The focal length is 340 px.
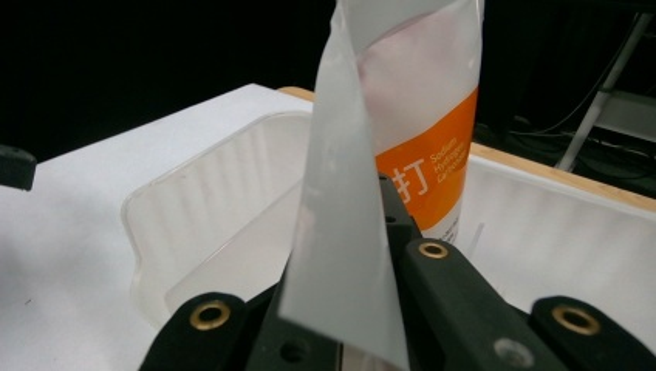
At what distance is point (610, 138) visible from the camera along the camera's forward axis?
5.120 ft

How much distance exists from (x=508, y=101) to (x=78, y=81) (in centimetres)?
151.2

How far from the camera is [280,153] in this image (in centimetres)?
23.4

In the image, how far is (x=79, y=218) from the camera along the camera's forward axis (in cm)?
28.1

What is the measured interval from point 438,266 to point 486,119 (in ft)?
5.644

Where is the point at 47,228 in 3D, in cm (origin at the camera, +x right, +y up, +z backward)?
(-22.9, -3.5, -27.3)

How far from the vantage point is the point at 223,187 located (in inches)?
8.07

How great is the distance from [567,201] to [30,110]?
934 mm

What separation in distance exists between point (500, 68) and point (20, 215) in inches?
63.82

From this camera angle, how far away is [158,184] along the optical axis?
0.170 meters

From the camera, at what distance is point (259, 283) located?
0.639 feet

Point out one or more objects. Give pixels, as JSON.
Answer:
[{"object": "tube", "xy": [421, 125]}]

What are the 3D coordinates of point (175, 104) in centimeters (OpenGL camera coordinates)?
(-45.7, 24.4, -100.9)

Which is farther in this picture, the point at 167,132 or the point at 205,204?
the point at 167,132

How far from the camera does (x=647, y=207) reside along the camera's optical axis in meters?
0.318

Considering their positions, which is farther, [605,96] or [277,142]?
[605,96]

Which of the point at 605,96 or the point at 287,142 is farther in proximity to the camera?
the point at 605,96

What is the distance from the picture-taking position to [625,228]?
15.5cm
